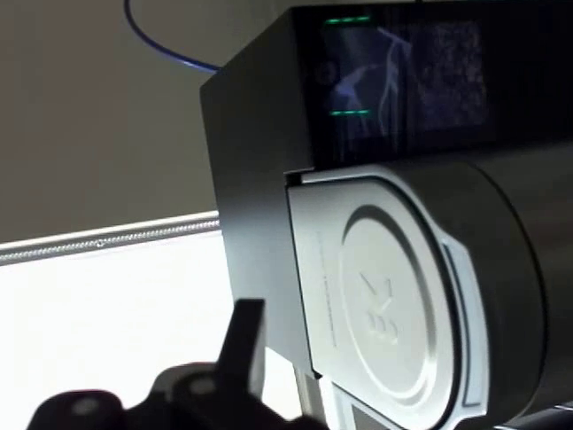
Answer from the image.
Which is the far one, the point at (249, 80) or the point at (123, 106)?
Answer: The point at (123, 106)
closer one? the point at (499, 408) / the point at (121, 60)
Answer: The point at (499, 408)
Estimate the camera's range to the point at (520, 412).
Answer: 24.4 cm
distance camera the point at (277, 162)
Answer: 37.6 cm
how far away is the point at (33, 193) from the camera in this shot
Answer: 88.5 cm
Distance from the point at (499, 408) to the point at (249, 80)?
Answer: 25.1 cm
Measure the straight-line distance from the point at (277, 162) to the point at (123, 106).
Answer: 60.7 cm
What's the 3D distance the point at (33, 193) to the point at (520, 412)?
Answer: 77.7 cm
